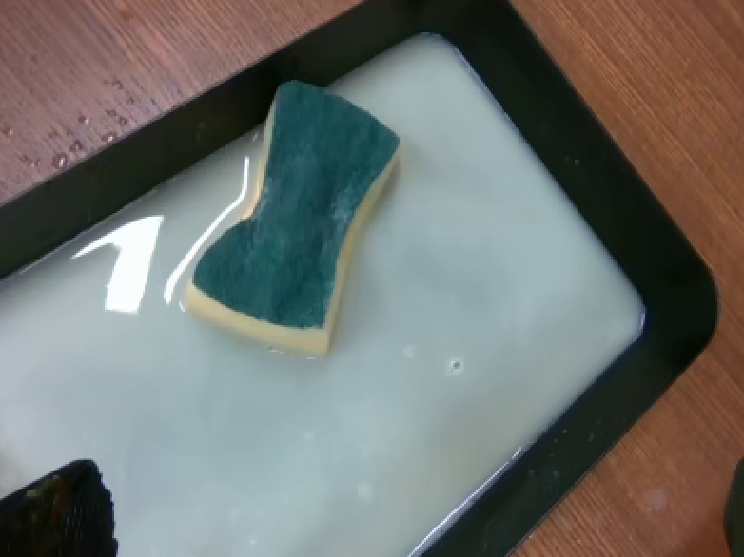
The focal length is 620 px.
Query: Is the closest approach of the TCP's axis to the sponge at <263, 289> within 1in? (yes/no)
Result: no
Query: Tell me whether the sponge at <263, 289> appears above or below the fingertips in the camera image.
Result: In the camera image, the sponge at <263, 289> is above the fingertips.
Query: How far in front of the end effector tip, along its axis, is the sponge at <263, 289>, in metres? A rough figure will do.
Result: It's 0.12m.
